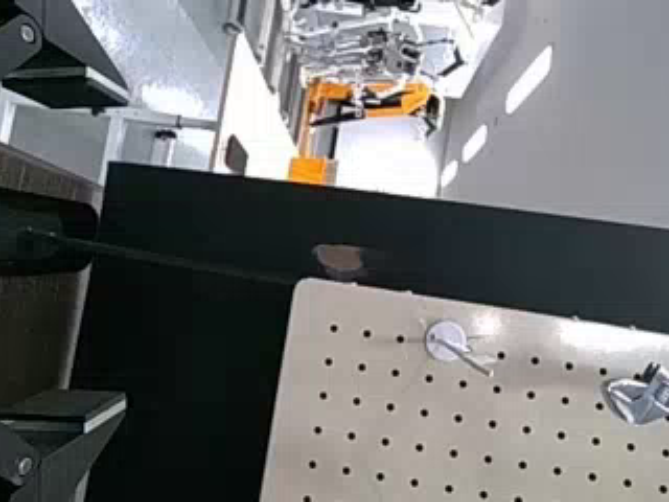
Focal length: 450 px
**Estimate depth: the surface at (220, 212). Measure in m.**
0.521 m

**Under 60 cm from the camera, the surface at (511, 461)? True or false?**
true

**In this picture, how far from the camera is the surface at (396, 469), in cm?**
38.2 cm

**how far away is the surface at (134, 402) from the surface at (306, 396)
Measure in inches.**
9.8 in

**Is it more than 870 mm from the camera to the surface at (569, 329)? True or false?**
false

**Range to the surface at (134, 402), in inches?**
20.5 in

